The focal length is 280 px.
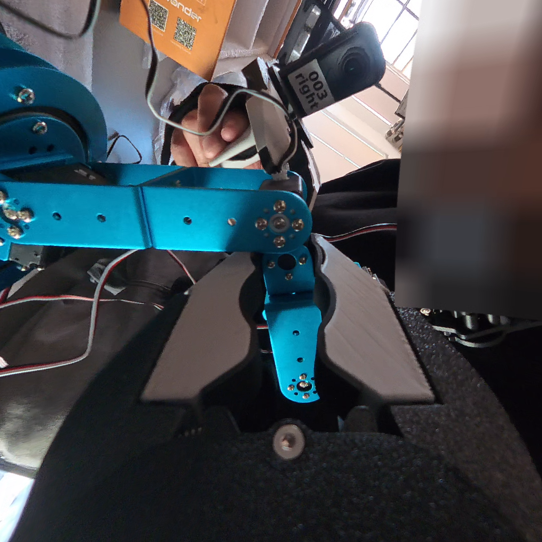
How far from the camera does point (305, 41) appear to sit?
6.181 feet

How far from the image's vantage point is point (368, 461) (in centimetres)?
4.9

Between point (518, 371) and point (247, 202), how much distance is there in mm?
197

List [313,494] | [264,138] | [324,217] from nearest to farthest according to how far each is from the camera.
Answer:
[313,494] → [264,138] → [324,217]

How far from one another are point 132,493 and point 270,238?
0.261ft

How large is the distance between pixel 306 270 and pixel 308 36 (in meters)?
2.392

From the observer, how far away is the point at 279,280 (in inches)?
4.91

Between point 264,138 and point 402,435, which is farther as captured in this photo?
point 264,138

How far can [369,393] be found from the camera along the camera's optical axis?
0.064m

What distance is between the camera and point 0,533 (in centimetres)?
240.3

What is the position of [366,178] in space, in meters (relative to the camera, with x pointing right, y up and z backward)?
(0.122, 0.117, -0.339)

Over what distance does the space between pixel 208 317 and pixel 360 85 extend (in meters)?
0.241

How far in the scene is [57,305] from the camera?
1.390 feet

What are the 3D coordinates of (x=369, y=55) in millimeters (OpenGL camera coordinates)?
(79, 170, -208)

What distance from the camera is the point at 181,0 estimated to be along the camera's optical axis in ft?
0.729

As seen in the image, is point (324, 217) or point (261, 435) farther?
point (324, 217)

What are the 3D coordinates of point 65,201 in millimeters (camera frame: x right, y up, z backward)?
(-73, 26, -107)

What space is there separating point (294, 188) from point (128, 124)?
0.332m

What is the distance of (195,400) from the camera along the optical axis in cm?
6.5

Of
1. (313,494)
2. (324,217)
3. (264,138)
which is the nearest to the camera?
(313,494)

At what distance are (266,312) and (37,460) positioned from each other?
1.441ft

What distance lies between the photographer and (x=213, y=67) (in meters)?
0.248

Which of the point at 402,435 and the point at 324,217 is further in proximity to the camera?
the point at 324,217
